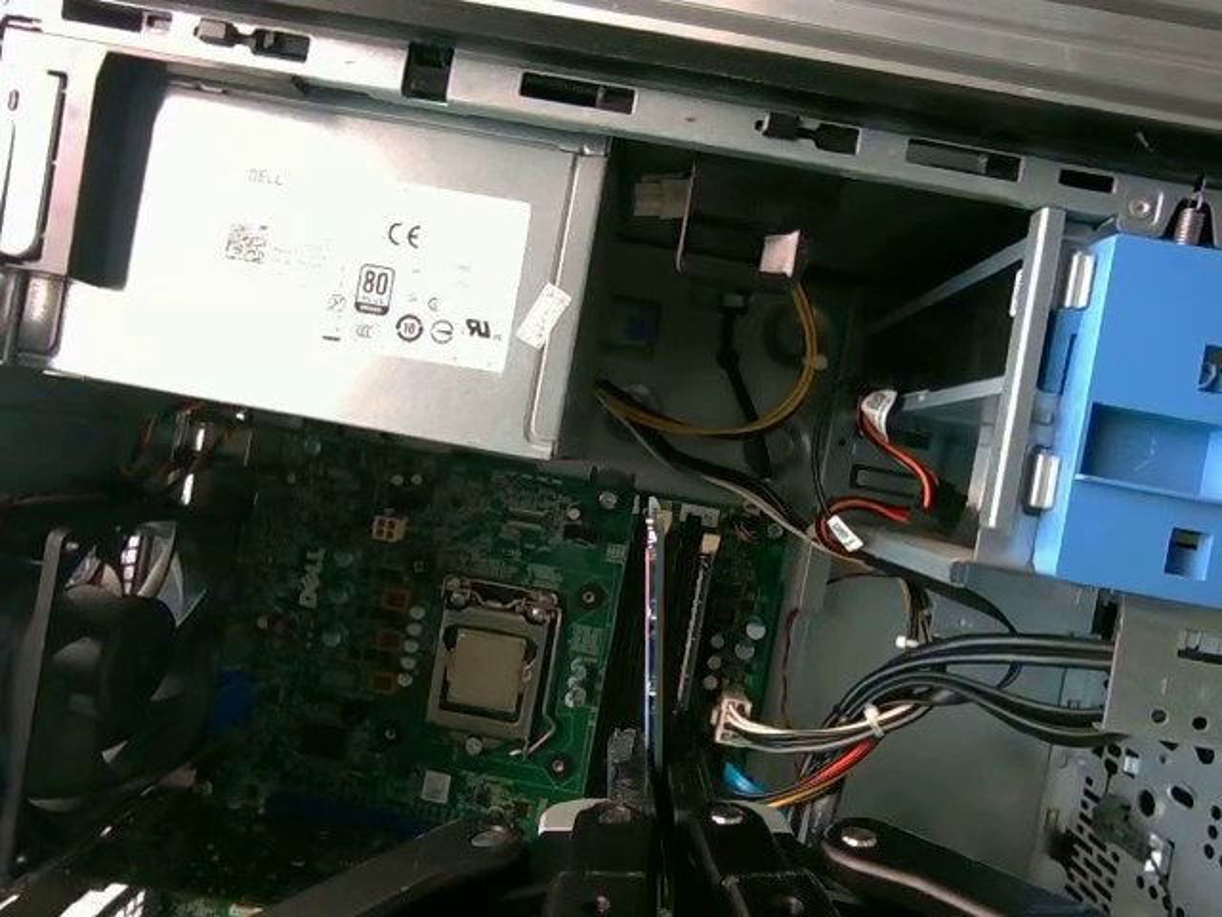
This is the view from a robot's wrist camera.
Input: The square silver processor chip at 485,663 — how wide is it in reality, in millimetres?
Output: 32 mm
